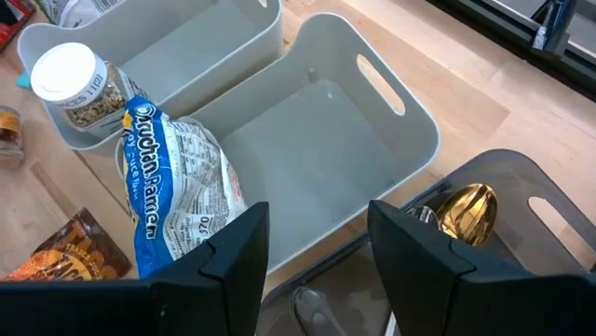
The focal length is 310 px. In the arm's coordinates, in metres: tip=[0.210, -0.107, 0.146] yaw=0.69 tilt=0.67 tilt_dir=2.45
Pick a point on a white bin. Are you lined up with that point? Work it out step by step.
White bin: pixel (362, 131)
Going straight down, the gripper lands at: (335, 241)
Offset right in the picture ~ 0.028 m
Offset up in the picture ~ 0.099 m
Picture right, in the arm's axes = (cos(yaw), sin(yaw)) = (cos(0.69), sin(0.69)) = (0.771, 0.637)
Picture up, in the arm's axes = (-sin(yaw), cos(yaw)) = (-0.637, 0.771)
Move = offset right * picture right + offset up * picture up = 0.028 * (0.771, 0.637) + 0.099 * (-0.637, 0.771) = (-0.041, 0.094) m
Goal = tip + move = (0.210, -0.107) + (-0.041, 0.094) = (0.169, -0.013) m
Length of the move = sqrt((-0.041)**2 + 0.094**2) = 0.103 m
Lined up (within 0.02 m)? 0.103 >= 0.02, so no
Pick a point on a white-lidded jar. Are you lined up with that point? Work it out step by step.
White-lidded jar: pixel (69, 84)
Going straight down, the gripper lands at: (335, 241)
Offset right in the picture ~ -0.163 m
Offset up in the picture ~ 0.092 m
Picture right, in the arm's axes = (cos(yaw), sin(yaw)) = (cos(0.69), sin(0.69)) = (0.771, 0.637)
Picture up, in the arm's axes = (-sin(yaw), cos(yaw)) = (-0.637, 0.771)
Move = offset right * picture right + offset up * picture up = -0.163 * (0.771, 0.637) + 0.092 * (-0.637, 0.771) = (-0.184, -0.033) m
Goal = tip + move = (0.210, -0.107) + (-0.184, -0.033) = (0.026, -0.140) m
Length of the move = sqrt((-0.184)**2 + (-0.033)**2) = 0.187 m
Lined up (within 0.02 m)? 0.187 >= 0.02, so no
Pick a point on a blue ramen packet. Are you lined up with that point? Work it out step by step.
Blue ramen packet: pixel (168, 177)
Going straight down, the gripper lands at: (335, 241)
Offset right in the picture ~ -0.087 m
Offset up in the picture ~ 0.028 m
Picture right, in the arm's axes = (cos(yaw), sin(yaw)) = (cos(0.69), sin(0.69)) = (0.771, 0.637)
Picture up, in the arm's axes = (-sin(yaw), cos(yaw)) = (-0.637, 0.771)
Move = offset right * picture right + offset up * picture up = -0.087 * (0.771, 0.637) + 0.028 * (-0.637, 0.771) = (-0.085, -0.034) m
Goal = tip + move = (0.210, -0.107) + (-0.085, -0.034) = (0.125, -0.141) m
Length of the move = sqrt((-0.085)**2 + (-0.034)**2) = 0.092 m
Lined up (within 0.02 m)? 0.092 >= 0.02, so no
